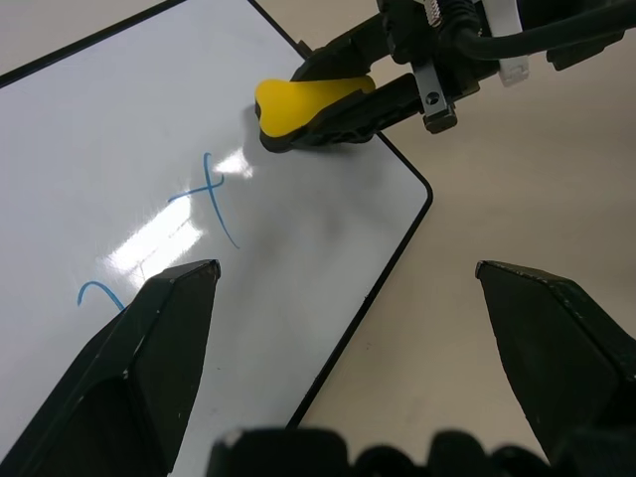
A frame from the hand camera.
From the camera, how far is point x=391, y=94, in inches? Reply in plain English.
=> From where the picture was taken, point x=391, y=94 is about 7.2in away.
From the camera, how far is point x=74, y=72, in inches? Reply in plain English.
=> Along the camera's viewing axis, point x=74, y=72 is 8.0in out.
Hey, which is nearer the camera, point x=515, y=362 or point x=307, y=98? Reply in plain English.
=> Comparing how far point x=515, y=362 and point x=307, y=98 are from the camera, the nearer is point x=515, y=362.
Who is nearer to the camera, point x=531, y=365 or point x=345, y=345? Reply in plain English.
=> Of point x=345, y=345 and point x=531, y=365, the one nearer the lens is point x=531, y=365.
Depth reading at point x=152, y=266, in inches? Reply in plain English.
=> From the lens, point x=152, y=266 is about 7.1in away.
